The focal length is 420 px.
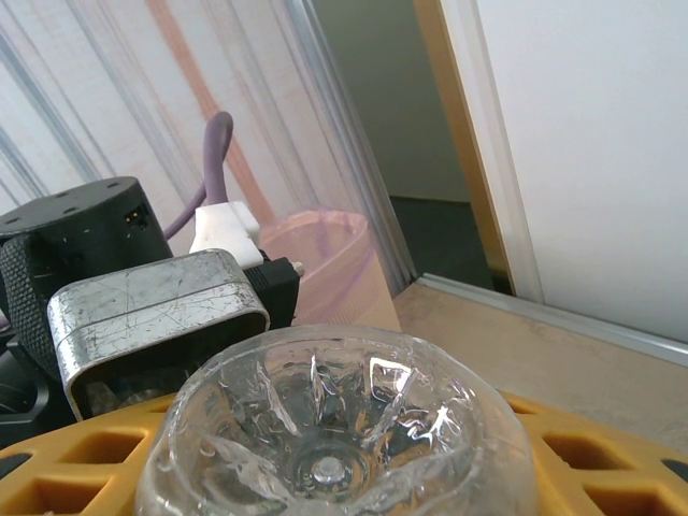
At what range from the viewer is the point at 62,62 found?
0.621m

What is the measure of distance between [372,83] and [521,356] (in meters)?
2.673

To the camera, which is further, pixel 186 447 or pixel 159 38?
pixel 159 38

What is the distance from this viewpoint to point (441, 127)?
269.0 centimetres

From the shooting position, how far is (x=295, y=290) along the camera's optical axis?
11.2 centimetres

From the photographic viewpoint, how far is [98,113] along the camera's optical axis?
656 millimetres

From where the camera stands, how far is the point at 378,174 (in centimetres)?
92.9

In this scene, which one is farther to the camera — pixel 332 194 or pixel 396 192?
pixel 396 192

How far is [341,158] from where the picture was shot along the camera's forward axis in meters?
0.898

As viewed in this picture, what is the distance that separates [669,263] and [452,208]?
2.515 metres

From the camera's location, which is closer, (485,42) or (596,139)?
(596,139)

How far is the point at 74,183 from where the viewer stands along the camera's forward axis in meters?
0.654

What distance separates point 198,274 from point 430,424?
61 millimetres

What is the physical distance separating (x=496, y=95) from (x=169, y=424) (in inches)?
28.50

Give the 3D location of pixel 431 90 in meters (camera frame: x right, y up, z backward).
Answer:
(0.551, 1.007, -2.581)

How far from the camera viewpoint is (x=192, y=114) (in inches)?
28.80

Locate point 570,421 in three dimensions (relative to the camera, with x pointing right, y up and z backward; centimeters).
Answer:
(4.1, -3.0, -7.5)

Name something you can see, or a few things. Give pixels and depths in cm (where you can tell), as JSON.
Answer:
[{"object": "clear plastic bottle", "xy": [334, 453]}, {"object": "bin", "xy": [334, 270], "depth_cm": 52.0}]
